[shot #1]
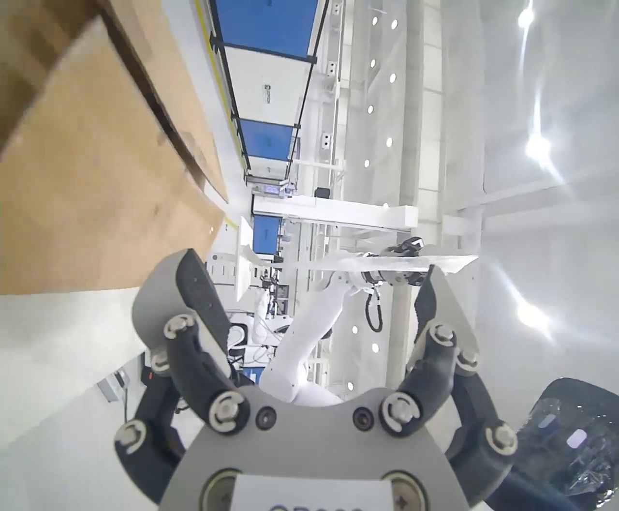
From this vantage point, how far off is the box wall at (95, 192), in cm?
Approx. 12 centimeters.
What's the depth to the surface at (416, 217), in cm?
Approx. 712 centimeters.
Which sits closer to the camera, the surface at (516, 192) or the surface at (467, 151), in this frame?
The surface at (516, 192).
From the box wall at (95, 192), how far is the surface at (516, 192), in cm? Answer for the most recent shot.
Approx. 733 centimeters.
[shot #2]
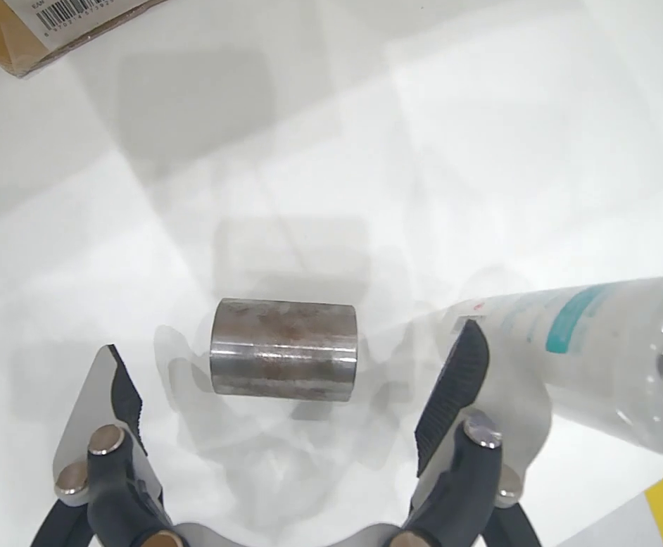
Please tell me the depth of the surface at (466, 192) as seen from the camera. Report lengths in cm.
Approx. 19 centimeters.
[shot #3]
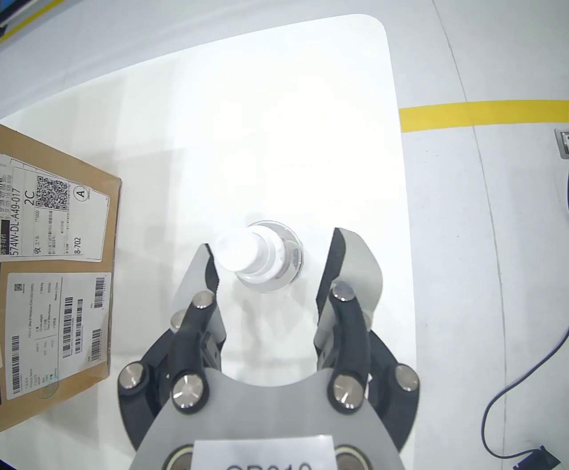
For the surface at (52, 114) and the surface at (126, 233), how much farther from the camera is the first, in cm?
Approx. 4 centimeters.
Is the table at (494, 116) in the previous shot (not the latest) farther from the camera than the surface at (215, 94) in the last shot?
No.
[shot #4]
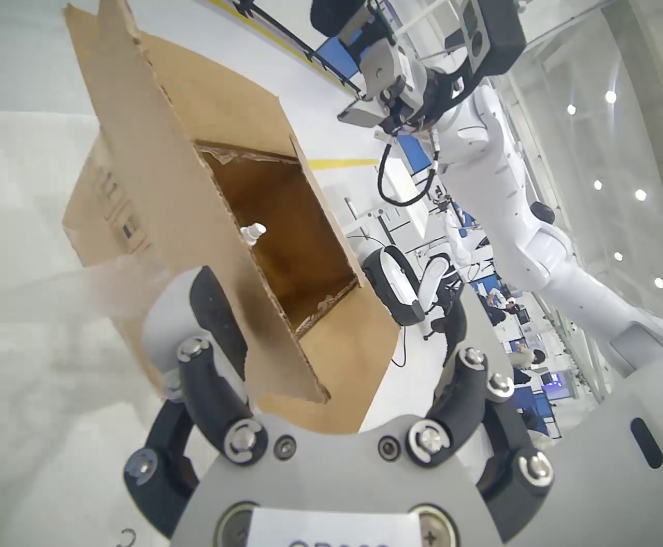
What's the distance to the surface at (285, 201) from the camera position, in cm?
Approx. 45 centimeters.
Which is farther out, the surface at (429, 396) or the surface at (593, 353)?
The surface at (593, 353).
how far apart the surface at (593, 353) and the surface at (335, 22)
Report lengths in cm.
Approx. 845 centimeters.
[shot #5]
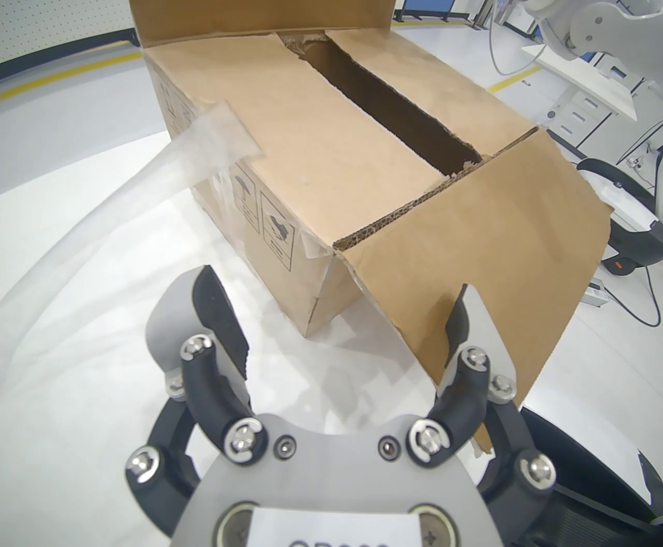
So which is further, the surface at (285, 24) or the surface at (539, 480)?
The surface at (285, 24).
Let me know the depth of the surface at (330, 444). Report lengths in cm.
Approx. 6 centimeters.
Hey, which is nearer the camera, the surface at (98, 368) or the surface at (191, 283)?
The surface at (191, 283).
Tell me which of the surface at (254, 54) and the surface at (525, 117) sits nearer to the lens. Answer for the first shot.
The surface at (254, 54).
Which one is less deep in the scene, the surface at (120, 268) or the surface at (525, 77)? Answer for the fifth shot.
The surface at (120, 268).
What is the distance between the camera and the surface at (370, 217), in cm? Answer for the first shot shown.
Approx. 740 centimeters.
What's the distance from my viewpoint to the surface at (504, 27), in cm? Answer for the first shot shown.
Approx. 477 centimeters.
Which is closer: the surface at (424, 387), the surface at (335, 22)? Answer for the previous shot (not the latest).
The surface at (335, 22).
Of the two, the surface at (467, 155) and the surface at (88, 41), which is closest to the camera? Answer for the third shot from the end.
The surface at (467, 155).
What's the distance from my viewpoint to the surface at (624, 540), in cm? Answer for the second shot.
Approx. 74 centimeters.
